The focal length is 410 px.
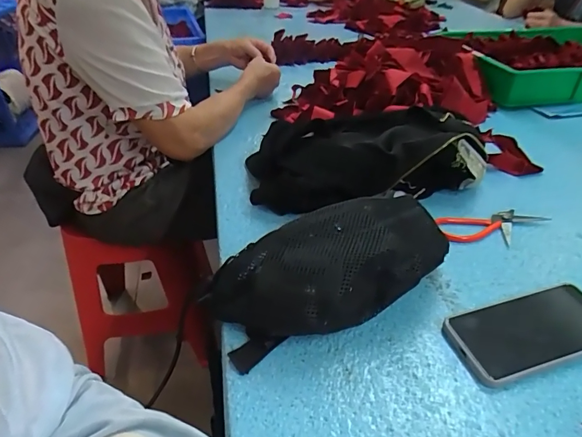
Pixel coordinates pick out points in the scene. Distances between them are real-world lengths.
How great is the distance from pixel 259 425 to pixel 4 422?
0.18 m

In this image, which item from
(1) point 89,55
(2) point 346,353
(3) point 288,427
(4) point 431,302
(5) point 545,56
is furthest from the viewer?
(5) point 545,56

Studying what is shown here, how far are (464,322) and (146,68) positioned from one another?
54.2 cm

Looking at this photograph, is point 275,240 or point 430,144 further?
point 430,144

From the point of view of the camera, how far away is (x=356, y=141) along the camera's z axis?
584 mm

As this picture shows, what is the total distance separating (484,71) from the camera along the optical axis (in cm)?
85.5

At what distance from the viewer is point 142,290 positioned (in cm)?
144.1

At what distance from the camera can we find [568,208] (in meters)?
0.57

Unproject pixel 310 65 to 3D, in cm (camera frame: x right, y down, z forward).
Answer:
(5.3, -40.6, 109.7)

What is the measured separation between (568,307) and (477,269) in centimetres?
9.8

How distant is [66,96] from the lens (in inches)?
26.33

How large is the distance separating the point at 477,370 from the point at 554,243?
0.791 ft

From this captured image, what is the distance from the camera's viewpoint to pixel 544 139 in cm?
73.8

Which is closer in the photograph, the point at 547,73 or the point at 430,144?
the point at 430,144

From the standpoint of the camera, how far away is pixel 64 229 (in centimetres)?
90.4

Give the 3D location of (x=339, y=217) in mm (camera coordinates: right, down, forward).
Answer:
(49, -1, 420)

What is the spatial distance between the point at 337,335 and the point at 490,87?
0.71 meters

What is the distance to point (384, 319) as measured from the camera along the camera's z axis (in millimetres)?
427

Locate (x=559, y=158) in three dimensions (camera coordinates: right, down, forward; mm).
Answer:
(451, -100, 683)

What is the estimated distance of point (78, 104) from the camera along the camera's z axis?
68.0 centimetres

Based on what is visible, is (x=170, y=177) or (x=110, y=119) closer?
(x=110, y=119)

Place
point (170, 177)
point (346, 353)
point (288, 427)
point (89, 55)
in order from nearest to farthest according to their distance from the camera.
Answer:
point (288, 427) → point (346, 353) → point (89, 55) → point (170, 177)

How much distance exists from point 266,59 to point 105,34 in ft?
1.29
